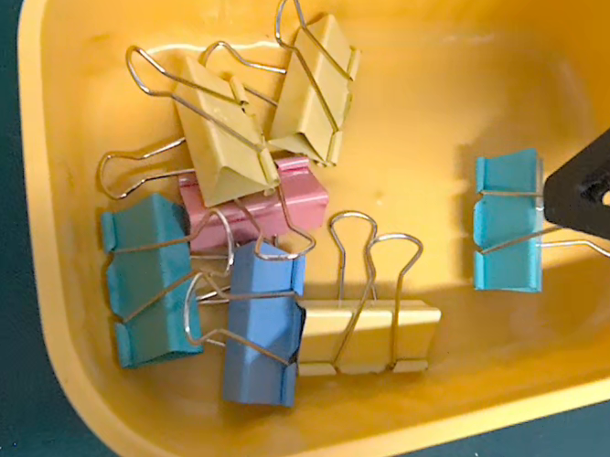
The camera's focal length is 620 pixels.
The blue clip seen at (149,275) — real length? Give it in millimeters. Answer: 50
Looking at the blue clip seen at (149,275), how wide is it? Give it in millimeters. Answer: 30
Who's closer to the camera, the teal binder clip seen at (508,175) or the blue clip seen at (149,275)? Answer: blue clip
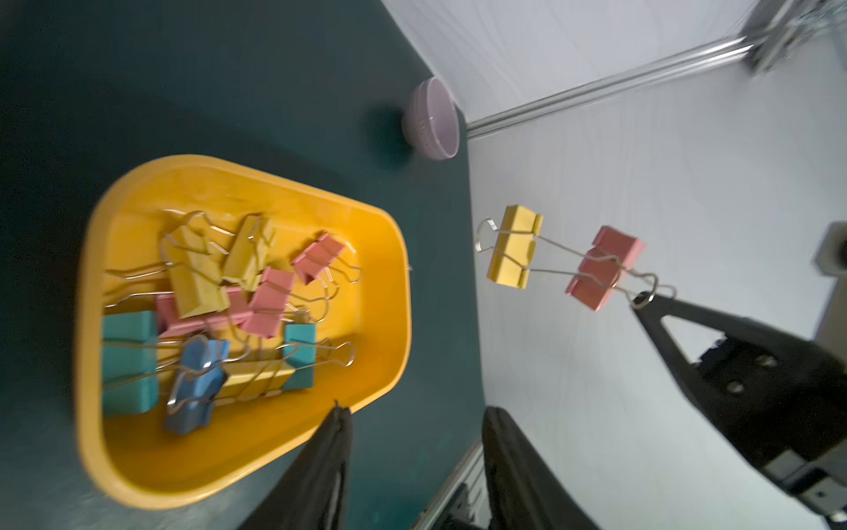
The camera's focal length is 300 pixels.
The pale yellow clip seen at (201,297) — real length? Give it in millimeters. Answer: 53
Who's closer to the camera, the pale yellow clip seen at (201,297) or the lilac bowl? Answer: pale yellow clip
